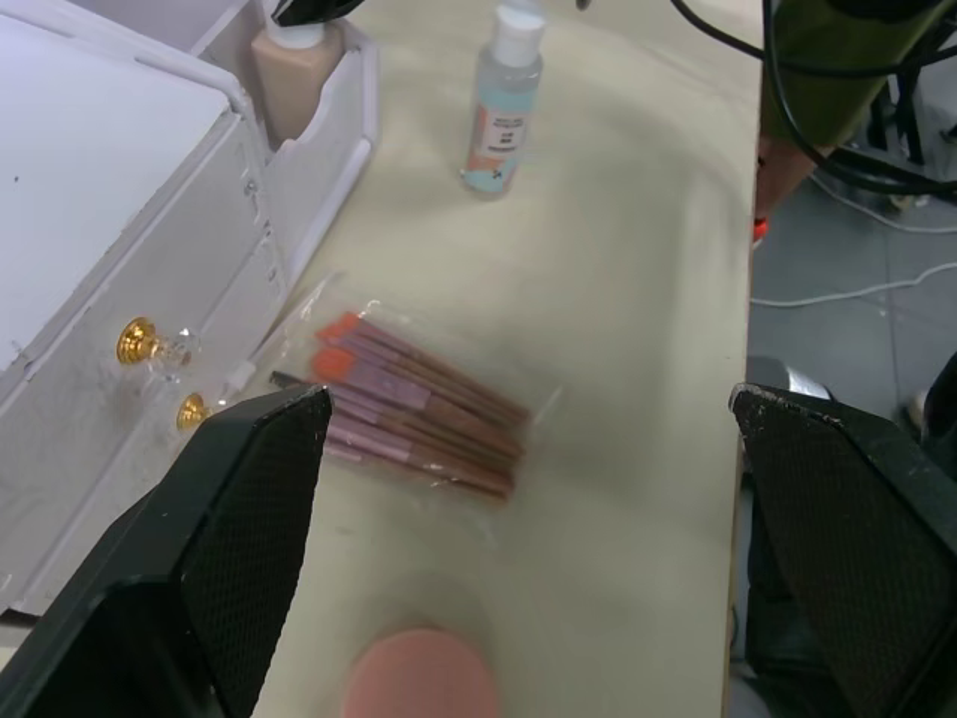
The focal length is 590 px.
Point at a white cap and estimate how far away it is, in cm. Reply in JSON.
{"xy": [519, 29], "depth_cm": 25.5}
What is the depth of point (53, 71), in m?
0.175
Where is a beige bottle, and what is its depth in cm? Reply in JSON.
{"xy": [296, 59], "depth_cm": 26.1}
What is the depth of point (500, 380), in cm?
28.2
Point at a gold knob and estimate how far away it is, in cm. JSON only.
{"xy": [190, 410], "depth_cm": 21.4}
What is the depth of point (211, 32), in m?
0.221
